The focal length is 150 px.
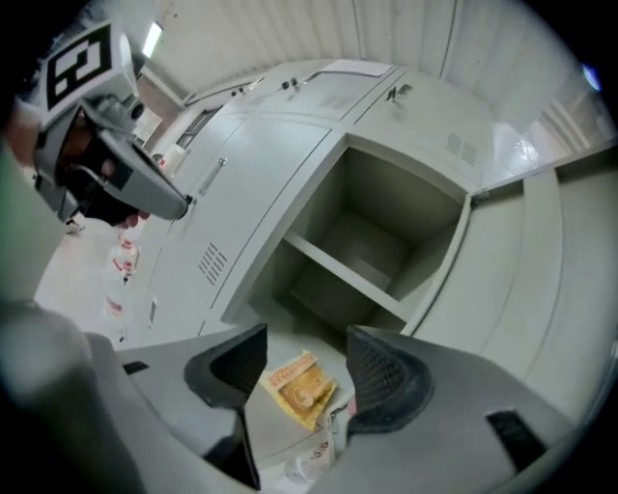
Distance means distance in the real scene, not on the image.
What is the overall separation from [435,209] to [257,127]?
46.9 centimetres

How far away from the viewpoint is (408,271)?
0.413m

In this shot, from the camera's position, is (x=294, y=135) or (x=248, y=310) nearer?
(x=294, y=135)

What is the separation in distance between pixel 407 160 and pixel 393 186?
98mm

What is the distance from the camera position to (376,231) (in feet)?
1.856

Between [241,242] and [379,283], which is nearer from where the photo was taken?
[241,242]

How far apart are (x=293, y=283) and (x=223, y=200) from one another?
0.417 m

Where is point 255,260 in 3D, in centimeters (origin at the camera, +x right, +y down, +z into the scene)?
(-8.8, 1.7, 22.9)

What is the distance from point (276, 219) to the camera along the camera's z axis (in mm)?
229

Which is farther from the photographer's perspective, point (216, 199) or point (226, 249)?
point (216, 199)

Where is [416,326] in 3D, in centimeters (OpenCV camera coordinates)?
(13.9, 10.0, 15.1)

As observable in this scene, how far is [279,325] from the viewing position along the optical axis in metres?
0.346

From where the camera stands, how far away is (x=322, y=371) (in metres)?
0.226

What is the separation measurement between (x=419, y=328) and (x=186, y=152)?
80.9 centimetres

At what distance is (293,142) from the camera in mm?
252

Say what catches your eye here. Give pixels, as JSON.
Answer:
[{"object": "packet", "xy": [299, 387]}]

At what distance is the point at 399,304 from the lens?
20.7 centimetres

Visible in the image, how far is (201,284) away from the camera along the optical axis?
252 mm
